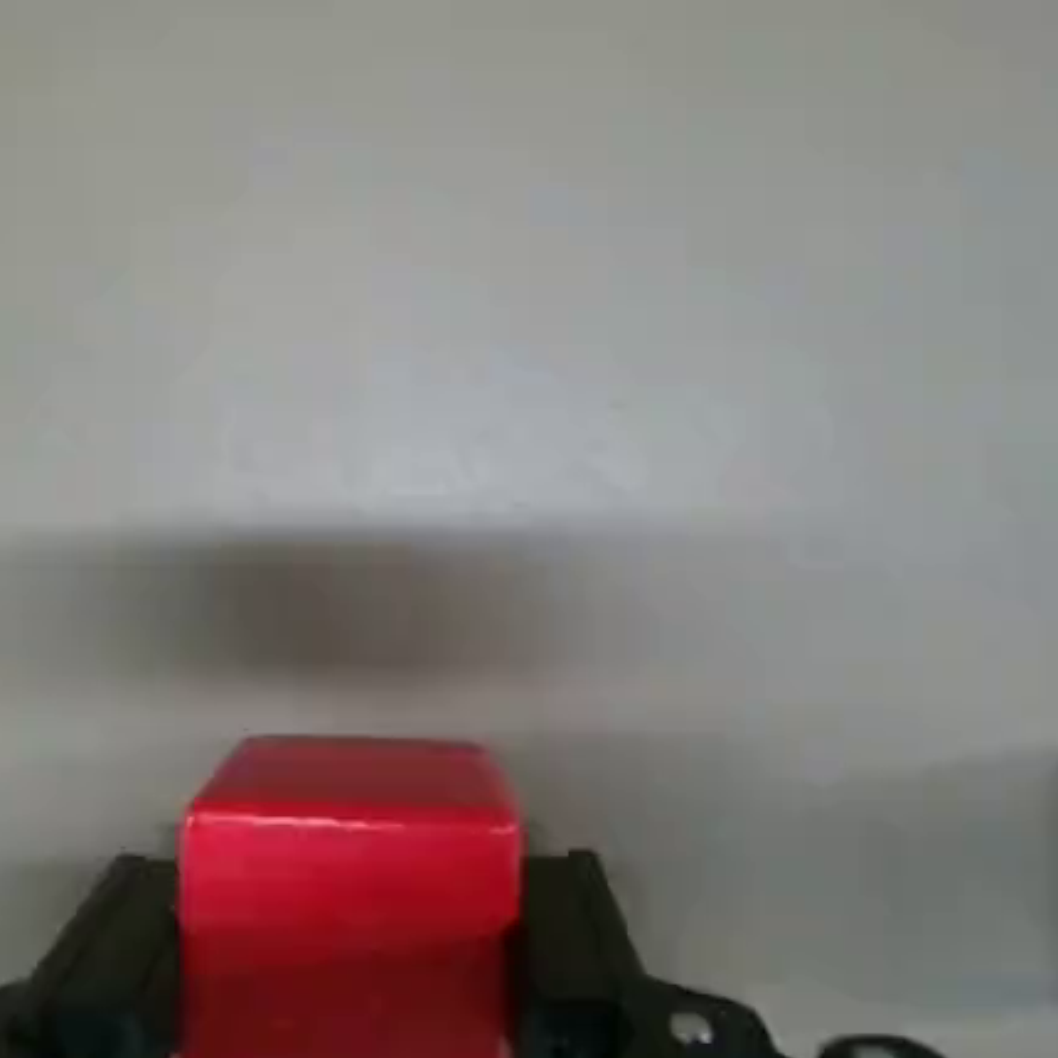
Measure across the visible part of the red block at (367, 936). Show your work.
True size ≈ 4.2 cm
Endpoints: (181, 932), (506, 939)
Size in the image = √((506 − 181)² + (939 − 932)²) = 325 px
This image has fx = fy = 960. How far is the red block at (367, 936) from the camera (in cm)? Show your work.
Distance from the camera = focal length × true size ÷ size in the image = 960 × 4.2 ÷ 325 = 12.4 cm
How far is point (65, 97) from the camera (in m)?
0.177
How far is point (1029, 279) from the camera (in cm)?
18.5
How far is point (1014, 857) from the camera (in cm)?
19.0
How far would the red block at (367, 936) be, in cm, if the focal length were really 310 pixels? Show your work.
Distance from the camera = focal length × true size ÷ size in the image = 310 × 4.2 ÷ 325 = 4.0 cm
